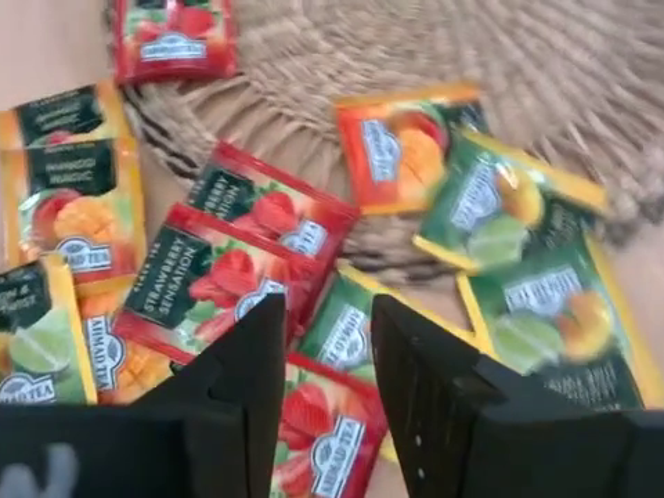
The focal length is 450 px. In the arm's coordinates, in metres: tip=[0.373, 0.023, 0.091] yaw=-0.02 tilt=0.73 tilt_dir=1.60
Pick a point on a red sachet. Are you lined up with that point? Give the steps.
Red sachet: pixel (323, 429)
Spot straight below the gripper: (320, 367)
Gap right in the picture ≈ 0.001 m
Gap up in the picture ≈ -0.026 m
Picture right, in the arm's axes = (cos(yaw), sin(yaw)) = (cos(-0.02), sin(-0.02)) = (1.000, -0.020)
Picture up, in the arm's axes = (-sin(yaw), cos(yaw)) = (0.020, 1.000)
Move = gap right · picture right + gap up · picture up = 0.001 · (1.000, -0.020) + (-0.026) · (0.020, 1.000) = (0.000, -0.026) m
Goal = tip + move = (0.373, 0.023) + (0.000, -0.026) = (0.373, -0.003) m
Distance to move = √(0.000² + (-0.026)²) = 0.026 m
Lined up (within 0.02 m)? 0.026 ≥ 0.02, so no
